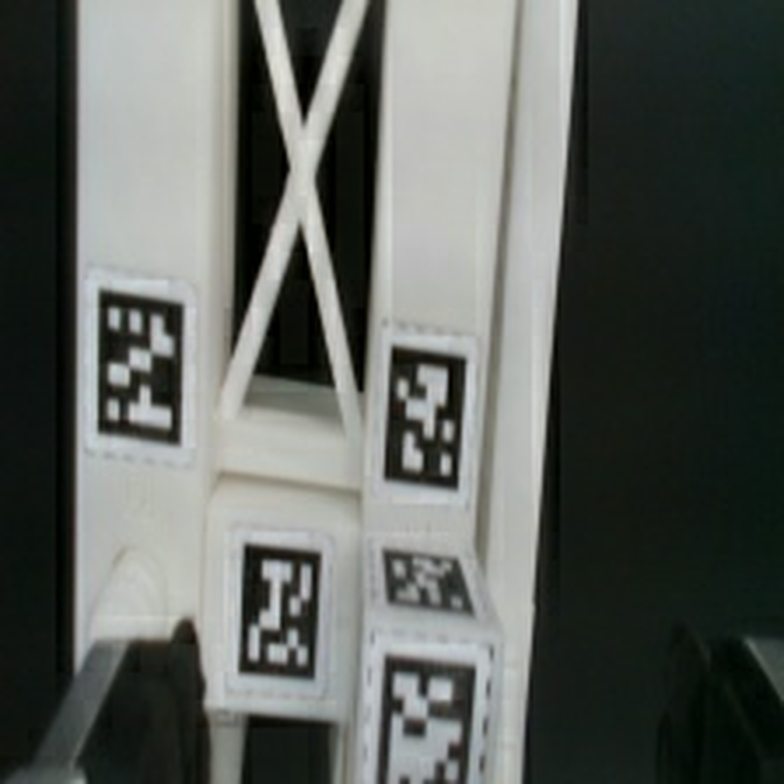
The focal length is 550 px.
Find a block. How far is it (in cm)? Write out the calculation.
Position in the image: (432, 635)
Edge pixels: (363, 658), (503, 665)
Span in pixels = sqrt((503 - 363)^2 + (665 - 658)^2) = 140 px
Actual span: about 2.9 cm
Distance from the camera = focal length * actual span / span in pixels = 550 * 2.9 / 140 = 11.4 cm
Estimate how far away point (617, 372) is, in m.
0.245
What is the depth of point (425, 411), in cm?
14.2
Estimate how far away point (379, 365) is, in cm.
14.0
